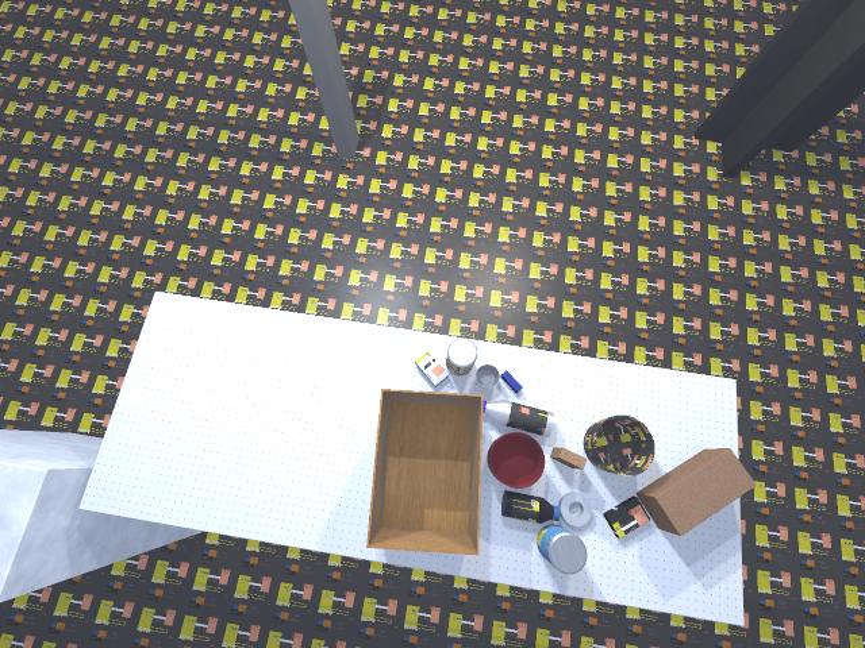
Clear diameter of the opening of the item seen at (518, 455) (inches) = 4.4 inches
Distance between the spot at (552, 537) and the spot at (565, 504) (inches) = 4.3 inches
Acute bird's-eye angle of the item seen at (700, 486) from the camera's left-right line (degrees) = 29°
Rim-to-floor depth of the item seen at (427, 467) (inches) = 7.6 inches
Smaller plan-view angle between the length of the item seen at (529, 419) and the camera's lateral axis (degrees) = 15°
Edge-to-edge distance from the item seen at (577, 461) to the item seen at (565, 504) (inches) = 2.0 inches
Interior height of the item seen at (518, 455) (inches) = 3.1 inches
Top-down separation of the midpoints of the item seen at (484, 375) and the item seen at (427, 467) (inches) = 9.3 inches
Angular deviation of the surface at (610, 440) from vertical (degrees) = 90°
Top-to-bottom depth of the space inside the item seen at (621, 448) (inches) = 3.5 inches
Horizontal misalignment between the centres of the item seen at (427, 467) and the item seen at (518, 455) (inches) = 7.4 inches
